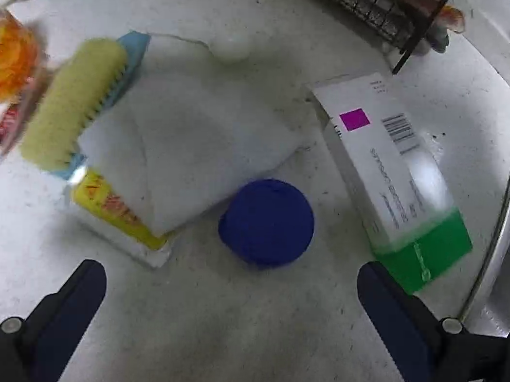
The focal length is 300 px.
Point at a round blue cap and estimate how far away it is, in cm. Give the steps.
Pixel: (266, 226)
Opposite edges: (232, 200), (307, 247)
Apparent span = √((307 - 232)² + (247 - 200)²) = 89 px
True span ≈ 3.9 cm
Depth = focal length · true span / apparent span = 300 · 3.9 / 89 = 13.1 cm
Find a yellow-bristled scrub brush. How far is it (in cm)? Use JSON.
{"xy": [80, 88], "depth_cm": 13.3}
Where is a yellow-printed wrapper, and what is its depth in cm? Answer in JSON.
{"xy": [93, 193], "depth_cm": 13.5}
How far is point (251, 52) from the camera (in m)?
0.17
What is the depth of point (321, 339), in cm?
12.3
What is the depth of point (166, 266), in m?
0.13
